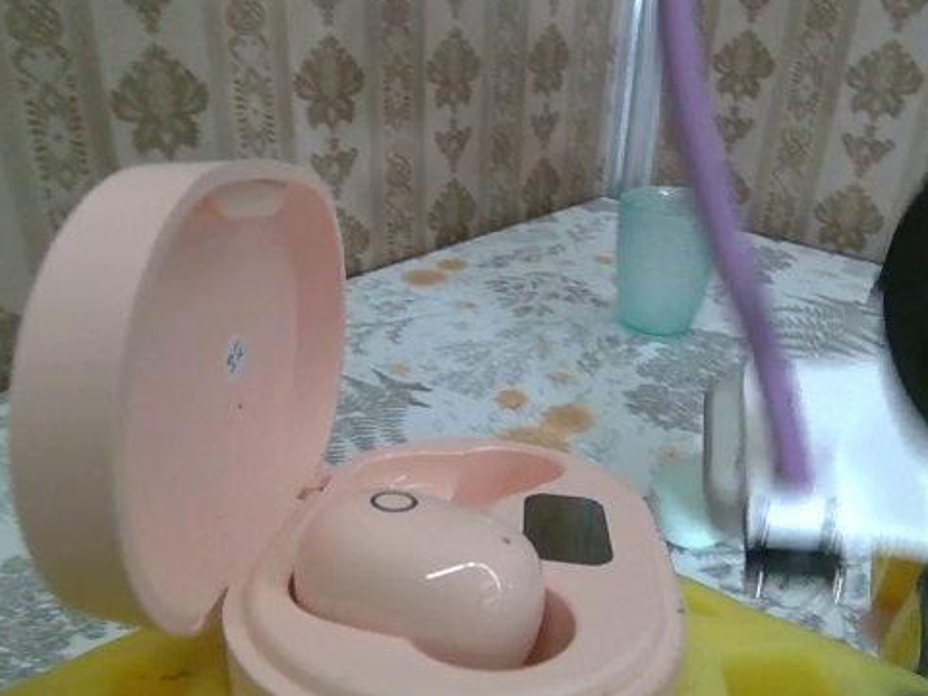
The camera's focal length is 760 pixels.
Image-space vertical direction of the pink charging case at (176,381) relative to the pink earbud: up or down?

Up

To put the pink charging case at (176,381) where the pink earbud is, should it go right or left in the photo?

Right

